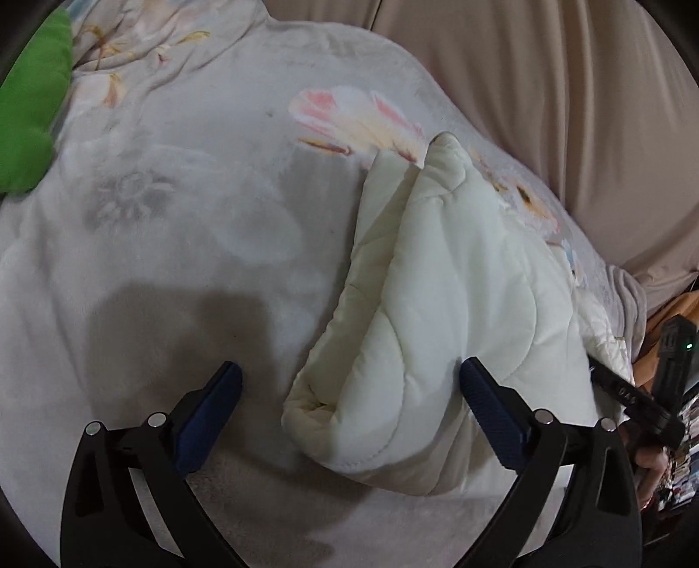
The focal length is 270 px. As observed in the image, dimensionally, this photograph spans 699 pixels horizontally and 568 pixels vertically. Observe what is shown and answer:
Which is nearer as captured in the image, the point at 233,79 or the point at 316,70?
the point at 233,79

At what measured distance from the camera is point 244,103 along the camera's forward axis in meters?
0.22

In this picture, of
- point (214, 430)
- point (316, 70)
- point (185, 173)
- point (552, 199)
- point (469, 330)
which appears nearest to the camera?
point (214, 430)

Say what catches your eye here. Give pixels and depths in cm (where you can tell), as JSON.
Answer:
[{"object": "grey floral blanket", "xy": [197, 184], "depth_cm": 14.1}, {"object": "green cushion", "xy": [31, 101]}]

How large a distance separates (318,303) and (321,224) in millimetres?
57

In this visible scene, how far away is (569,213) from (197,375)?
0.81 metres

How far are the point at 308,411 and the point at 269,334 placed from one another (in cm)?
4.0

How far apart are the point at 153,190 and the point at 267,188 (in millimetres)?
76

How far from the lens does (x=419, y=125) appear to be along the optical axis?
0.34 m

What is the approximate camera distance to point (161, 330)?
9.4cm

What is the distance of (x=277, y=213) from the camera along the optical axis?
0.515 ft

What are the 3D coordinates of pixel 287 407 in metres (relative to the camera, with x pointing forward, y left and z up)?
(0.095, 0.024, -0.048)

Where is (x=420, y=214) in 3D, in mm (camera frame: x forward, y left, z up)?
(124, -35, 34)

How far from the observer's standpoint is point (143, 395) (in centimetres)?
7.7

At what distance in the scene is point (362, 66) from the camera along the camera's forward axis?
0.31 metres

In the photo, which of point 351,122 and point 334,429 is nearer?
point 334,429

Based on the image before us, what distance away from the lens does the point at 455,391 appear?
103 mm

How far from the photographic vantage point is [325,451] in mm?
81
